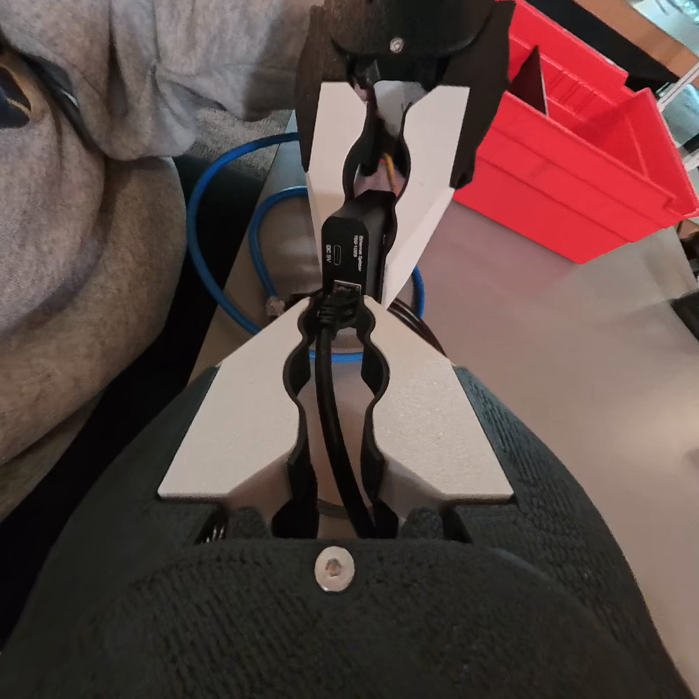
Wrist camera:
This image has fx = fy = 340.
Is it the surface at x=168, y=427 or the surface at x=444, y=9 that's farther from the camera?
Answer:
surface at x=444, y=9
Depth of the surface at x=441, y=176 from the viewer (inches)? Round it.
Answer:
6
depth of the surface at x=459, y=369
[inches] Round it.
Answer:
4
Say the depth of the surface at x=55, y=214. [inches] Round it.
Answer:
7
